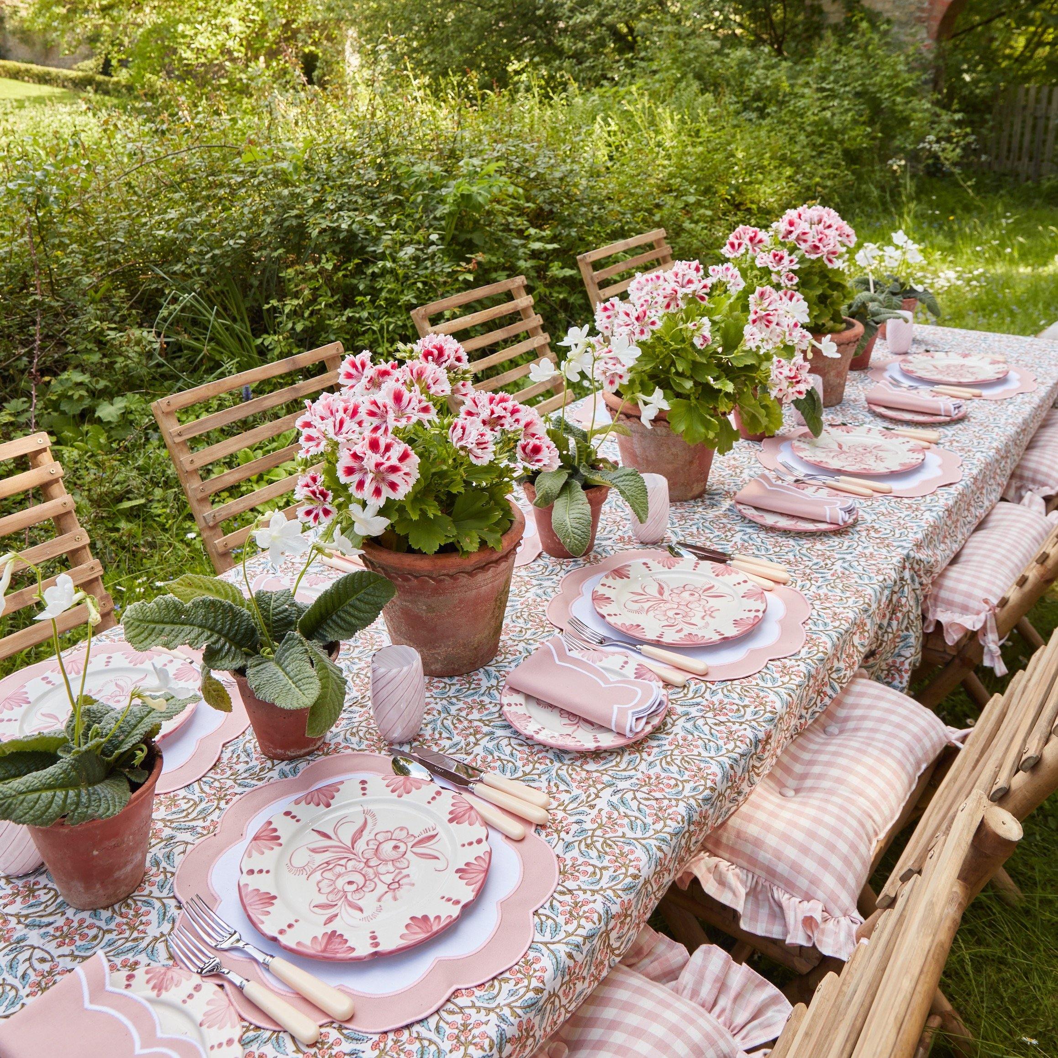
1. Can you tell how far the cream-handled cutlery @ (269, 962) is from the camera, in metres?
1.227
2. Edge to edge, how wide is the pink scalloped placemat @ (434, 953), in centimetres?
34.9
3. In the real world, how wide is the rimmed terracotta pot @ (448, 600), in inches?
8.1
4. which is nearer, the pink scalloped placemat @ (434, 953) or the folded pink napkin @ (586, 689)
pink scalloped placemat
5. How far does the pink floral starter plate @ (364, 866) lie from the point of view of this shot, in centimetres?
131.7
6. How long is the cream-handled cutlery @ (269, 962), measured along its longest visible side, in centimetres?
19.0
